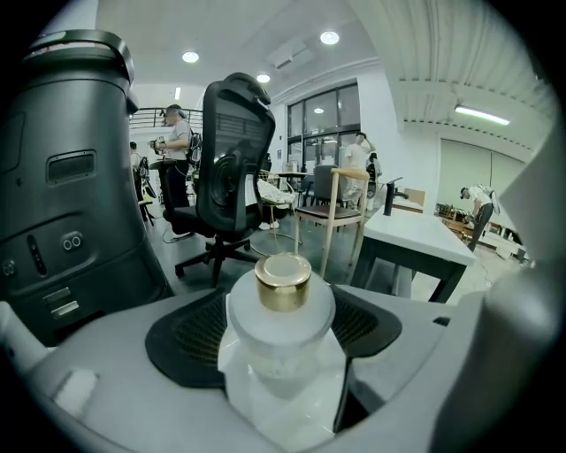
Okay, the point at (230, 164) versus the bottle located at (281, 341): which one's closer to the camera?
The bottle located at (281, 341)
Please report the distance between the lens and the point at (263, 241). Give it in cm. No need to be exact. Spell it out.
One hundred forty-one centimetres
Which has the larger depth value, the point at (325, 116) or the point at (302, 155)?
The point at (302, 155)
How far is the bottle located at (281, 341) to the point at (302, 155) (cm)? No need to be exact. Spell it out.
Six hundred five centimetres
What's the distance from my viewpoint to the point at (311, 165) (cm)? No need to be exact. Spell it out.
Five hundred seven centimetres
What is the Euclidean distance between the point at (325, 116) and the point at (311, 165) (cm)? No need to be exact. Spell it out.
One hundred ninety-eight centimetres
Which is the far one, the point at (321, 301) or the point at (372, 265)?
The point at (372, 265)
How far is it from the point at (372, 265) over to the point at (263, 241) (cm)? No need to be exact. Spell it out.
One hundred ten centimetres
